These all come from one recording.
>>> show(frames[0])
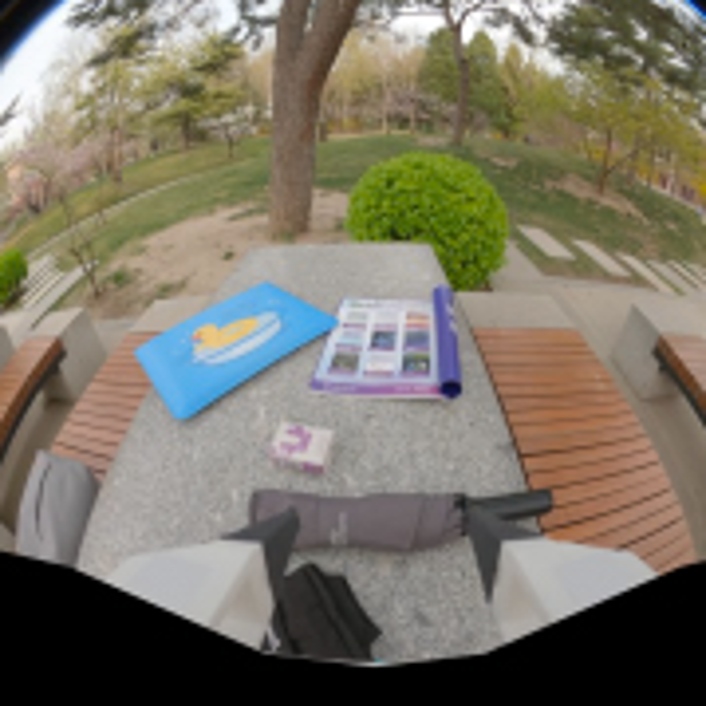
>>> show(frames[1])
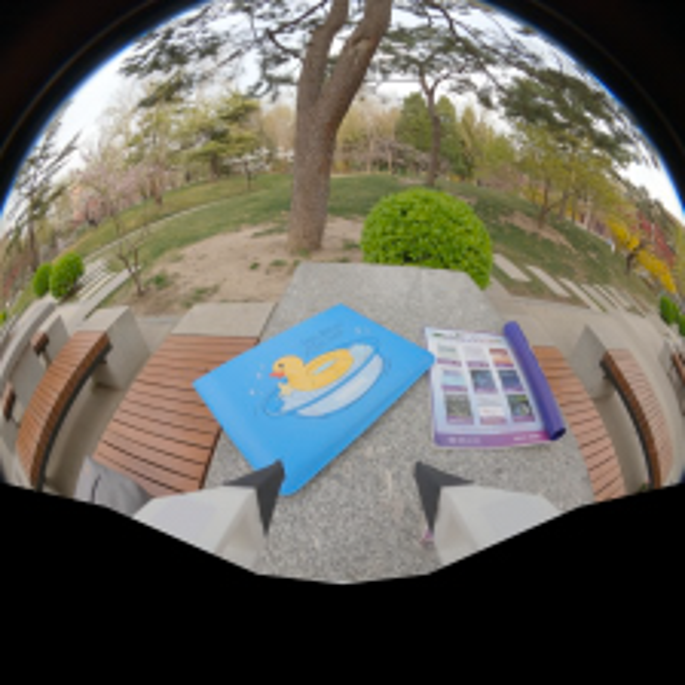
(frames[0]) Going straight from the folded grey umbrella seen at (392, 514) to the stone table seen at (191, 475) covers 26.8 centimetres.
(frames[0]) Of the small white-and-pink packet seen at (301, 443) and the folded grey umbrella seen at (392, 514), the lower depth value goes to the folded grey umbrella.
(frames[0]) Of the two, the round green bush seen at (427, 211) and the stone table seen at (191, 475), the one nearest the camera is the stone table.
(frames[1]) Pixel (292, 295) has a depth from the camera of 67.8 centimetres.
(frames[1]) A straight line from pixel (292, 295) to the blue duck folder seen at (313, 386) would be 36.6 centimetres long.
